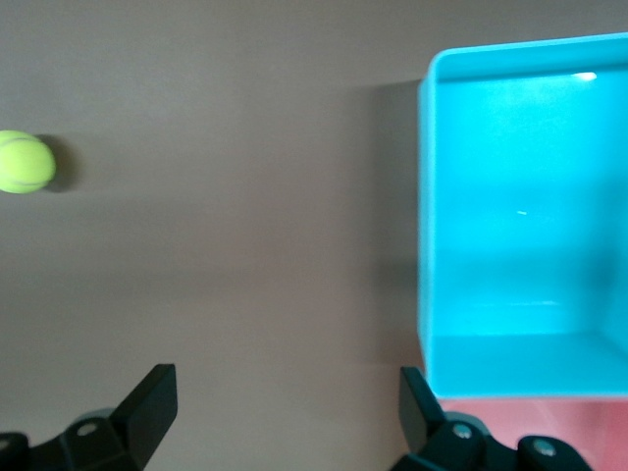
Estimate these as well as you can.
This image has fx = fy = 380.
(1) Depth estimate for the ball at column 25, row 162, please.
Solution: Somewhere near 384 millimeters.
(2) I want to know how far the spot at pixel column 546, row 281 is from the camera.
Solution: Roughly 449 millimeters.
(3) What's nearer the camera in this picture, the spot at pixel column 358, row 173 or the spot at pixel column 72, row 353?
Solution: Looks like the spot at pixel column 358, row 173.
(4) how far the ball at column 25, row 162 from the spot at pixel column 72, row 353
Solution: About 262 millimeters, straight-line.
(5) How far away does the spot at pixel column 338, row 409 sit from the point where this was shot?
Solution: About 507 millimeters from the camera.
(6) What's the distance from my viewpoint to the spot at pixel column 180, row 360?
Solution: About 498 millimeters from the camera.
(7) How far from the spot at pixel column 358, row 173 is the spot at pixel column 546, row 281?
Solution: Around 259 millimeters, point to point.
(8) How far off is the spot at pixel column 72, row 253 from whoever took this picture?
Solution: Close to 465 millimeters.
